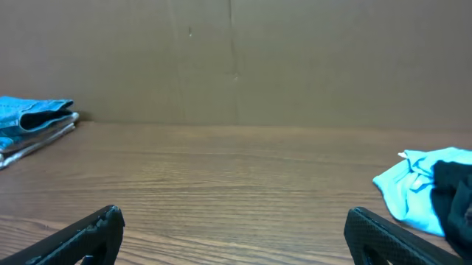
How much more forward travel do the fingers need to be level with the black garment at (451,193)? (Unit: centimetres) 19.8 cm.
In this picture, the black garment at (451,193) is left of the gripper or right? Right.
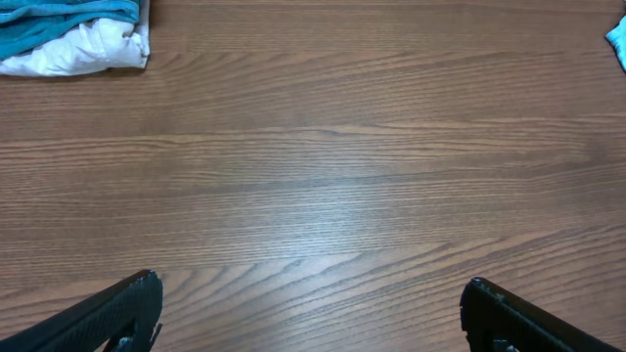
How much more forward travel do the fingers need to be level with the cream garment at (103,44)? (Unit: centimetres) 31.6 cm.
In this picture, the cream garment at (103,44) is left of the gripper or right? Left.
